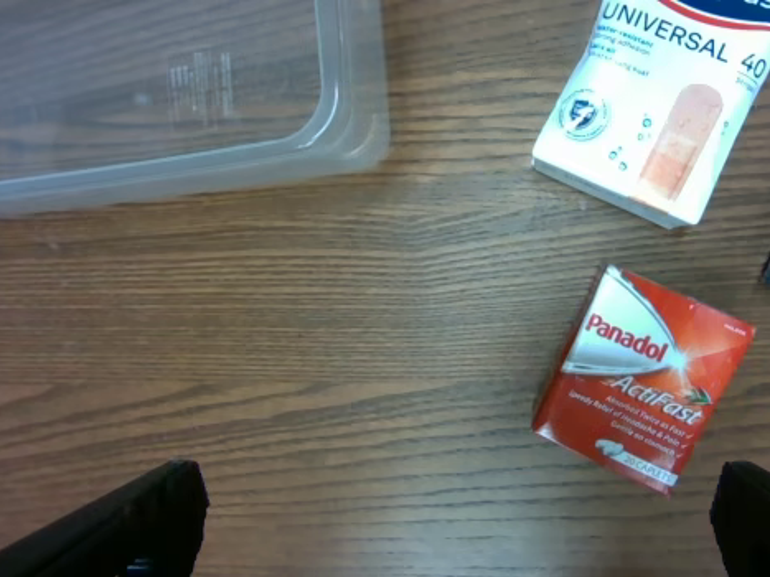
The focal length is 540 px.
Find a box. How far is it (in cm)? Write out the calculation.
Location: (657, 348)
Endpoints: (600, 464), (681, 296)
Span in the image = sqrt((681 - 600)^2 + (464 - 296)^2) = 187 px
Real span ≈ 8.5 cm
Distance from the camera = focal length * real span / span in the image = 540 * 8.5 / 187 = 24.5 cm
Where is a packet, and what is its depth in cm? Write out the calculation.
Location: (671, 73)
Endpoints: (589, 46), (742, 119)
Span in the image = sqrt((742 - 589)^2 + (119 - 46)^2) = 170 px
Real span ≈ 7.0 cm
Distance from the camera = focal length * real span / span in the image = 540 * 7.0 / 170 = 22.2 cm
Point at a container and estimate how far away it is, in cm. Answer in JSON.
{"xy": [114, 99], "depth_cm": 31.8}
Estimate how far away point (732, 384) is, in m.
0.262
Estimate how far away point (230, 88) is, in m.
0.303
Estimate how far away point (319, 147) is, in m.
0.200
